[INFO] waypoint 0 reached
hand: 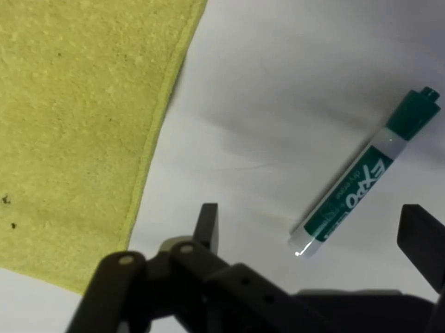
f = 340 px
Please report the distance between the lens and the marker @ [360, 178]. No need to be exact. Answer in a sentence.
The depth is 8in.
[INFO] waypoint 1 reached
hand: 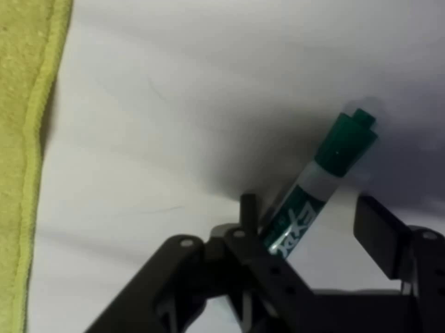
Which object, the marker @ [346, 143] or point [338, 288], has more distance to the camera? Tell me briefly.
Looks like point [338, 288].
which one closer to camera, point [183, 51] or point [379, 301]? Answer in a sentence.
That's point [379, 301].
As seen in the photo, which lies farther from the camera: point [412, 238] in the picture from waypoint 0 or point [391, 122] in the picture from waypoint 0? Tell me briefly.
point [391, 122] in the picture from waypoint 0
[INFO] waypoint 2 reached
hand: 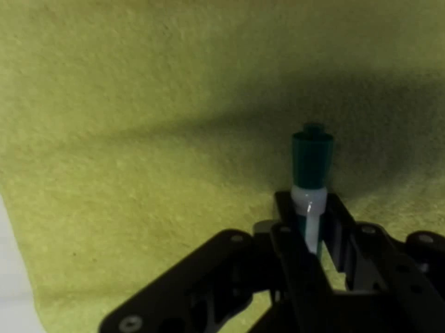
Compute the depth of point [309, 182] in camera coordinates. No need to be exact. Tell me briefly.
Close to 6in.
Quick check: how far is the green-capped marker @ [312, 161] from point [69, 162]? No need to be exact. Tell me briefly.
5in or so.
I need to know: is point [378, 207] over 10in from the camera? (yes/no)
no
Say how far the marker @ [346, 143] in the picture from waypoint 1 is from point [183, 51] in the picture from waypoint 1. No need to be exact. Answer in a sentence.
The distance is about 3in.
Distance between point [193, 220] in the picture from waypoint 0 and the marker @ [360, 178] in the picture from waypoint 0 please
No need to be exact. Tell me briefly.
Roughly 4in.
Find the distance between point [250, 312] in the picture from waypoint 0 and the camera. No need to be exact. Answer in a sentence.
I'd say 3in.
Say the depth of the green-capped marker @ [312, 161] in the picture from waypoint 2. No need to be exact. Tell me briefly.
Somewhere near 6in.
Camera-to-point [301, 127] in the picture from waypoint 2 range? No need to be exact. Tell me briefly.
Estimated at 6in.
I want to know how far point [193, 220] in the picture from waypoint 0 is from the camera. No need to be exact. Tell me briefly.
Roughly 9in.
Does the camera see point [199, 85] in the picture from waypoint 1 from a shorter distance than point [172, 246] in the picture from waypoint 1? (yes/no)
no
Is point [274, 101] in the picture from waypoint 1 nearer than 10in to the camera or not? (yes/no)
yes
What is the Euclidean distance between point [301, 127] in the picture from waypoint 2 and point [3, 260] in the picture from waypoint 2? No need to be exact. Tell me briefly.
Looks like 7in.
